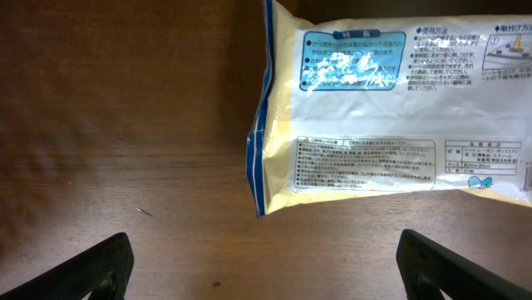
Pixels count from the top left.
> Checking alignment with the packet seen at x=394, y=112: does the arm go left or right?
right
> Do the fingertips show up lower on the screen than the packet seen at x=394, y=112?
yes
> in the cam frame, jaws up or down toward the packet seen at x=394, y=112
up
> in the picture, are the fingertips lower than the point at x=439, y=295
no
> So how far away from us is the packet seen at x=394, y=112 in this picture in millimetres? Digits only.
165
